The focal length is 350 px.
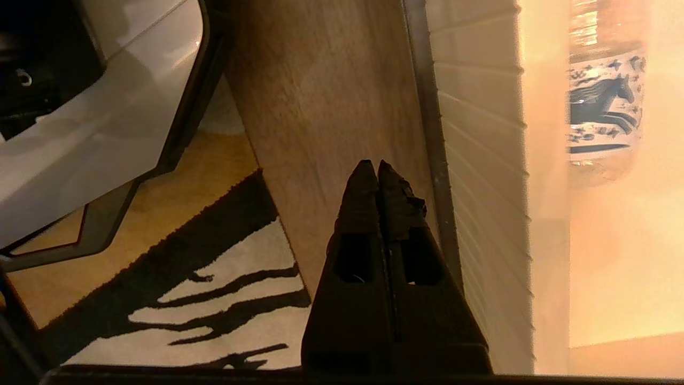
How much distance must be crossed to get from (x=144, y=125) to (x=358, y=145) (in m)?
0.325

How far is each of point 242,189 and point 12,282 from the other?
0.399 m

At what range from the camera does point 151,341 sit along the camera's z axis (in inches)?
24.24

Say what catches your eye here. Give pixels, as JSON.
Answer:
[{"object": "dark handle bar", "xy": [425, 123]}]

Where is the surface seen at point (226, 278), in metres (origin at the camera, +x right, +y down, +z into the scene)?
(-0.206, 0.147, 0.601)

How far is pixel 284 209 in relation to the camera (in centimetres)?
57.6

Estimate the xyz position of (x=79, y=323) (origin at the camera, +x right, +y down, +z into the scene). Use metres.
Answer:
(-0.455, 0.221, 0.584)

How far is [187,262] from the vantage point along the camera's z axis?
1.894 ft

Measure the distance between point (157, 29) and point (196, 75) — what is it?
4.8 centimetres

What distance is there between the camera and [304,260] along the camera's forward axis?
617 mm

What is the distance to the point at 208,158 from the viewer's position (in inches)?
20.54

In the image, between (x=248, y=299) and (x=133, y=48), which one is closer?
(x=133, y=48)

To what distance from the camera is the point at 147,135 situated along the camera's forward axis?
1.097ft

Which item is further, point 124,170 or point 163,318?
point 163,318

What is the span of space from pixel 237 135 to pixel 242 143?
1.4 cm

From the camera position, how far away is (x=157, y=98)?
0.324 metres

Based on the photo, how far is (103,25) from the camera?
0.300 m
